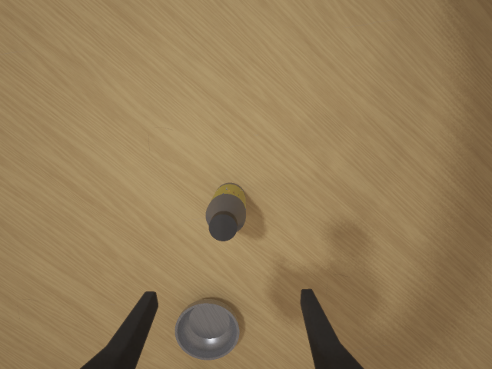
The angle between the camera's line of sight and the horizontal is 80 deg.
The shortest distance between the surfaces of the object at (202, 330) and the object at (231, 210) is 14 centimetres.
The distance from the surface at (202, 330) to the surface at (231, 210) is 28 centimetres.
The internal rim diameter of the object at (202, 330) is 10 centimetres.
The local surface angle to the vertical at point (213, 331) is 90 deg.
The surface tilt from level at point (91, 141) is 0 deg.
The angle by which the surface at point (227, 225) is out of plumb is 90 deg.
